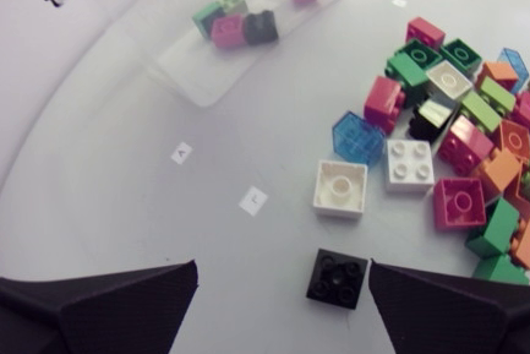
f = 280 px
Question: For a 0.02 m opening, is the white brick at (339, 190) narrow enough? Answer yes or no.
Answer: No

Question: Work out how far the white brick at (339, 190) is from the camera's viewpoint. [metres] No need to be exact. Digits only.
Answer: 0.18

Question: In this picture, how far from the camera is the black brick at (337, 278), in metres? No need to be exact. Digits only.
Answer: 0.16

